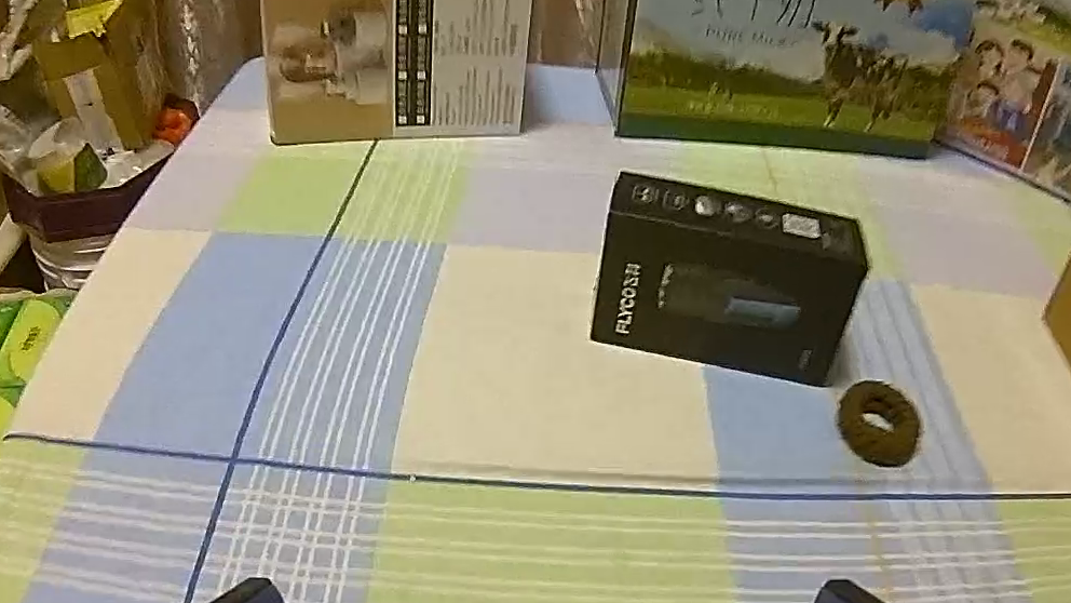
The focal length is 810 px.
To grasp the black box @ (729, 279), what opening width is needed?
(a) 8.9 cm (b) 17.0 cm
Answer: (a) 8.9 cm
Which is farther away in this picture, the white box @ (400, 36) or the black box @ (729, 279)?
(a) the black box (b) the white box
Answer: (b) the white box
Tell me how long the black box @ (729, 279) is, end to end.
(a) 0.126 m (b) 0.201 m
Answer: (a) 0.126 m
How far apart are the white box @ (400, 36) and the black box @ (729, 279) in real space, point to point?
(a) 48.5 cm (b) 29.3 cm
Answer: (b) 29.3 cm
